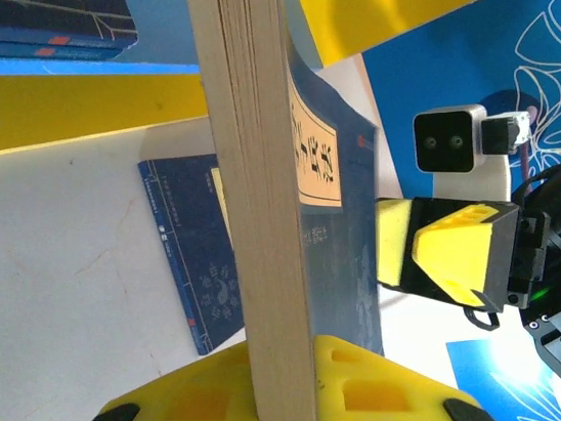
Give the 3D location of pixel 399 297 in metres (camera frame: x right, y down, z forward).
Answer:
(0.220, 0.160, 0.741)

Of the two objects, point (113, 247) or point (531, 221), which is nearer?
point (531, 221)

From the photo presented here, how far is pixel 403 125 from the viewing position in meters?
0.701

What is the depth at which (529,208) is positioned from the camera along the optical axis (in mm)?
290

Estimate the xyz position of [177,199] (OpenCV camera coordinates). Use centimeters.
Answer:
(-9.7, -1.1, 38.1)

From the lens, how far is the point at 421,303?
72.3cm

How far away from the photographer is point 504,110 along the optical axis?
63.0 centimetres

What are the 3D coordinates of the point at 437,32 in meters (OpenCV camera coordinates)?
(0.261, -0.296, 0.661)

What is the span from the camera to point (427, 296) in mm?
263

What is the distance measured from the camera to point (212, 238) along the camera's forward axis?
410mm

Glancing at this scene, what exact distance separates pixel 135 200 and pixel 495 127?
282 mm

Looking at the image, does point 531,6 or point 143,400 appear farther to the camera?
point 531,6

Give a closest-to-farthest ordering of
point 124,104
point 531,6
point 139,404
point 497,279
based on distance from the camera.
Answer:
1. point 139,404
2. point 497,279
3. point 124,104
4. point 531,6

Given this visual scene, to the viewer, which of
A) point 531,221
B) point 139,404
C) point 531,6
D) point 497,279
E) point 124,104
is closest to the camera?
point 139,404

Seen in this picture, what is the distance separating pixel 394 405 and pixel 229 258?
0.366 m

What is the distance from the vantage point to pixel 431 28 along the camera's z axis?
66.4 cm

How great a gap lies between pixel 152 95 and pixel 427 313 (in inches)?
23.30

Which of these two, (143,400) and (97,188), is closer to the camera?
(143,400)

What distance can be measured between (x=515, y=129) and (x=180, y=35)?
20.5 cm

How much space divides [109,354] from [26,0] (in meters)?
0.243

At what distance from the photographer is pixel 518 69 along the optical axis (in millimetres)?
617

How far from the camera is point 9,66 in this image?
0.135 meters

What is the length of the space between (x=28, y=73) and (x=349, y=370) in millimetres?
150
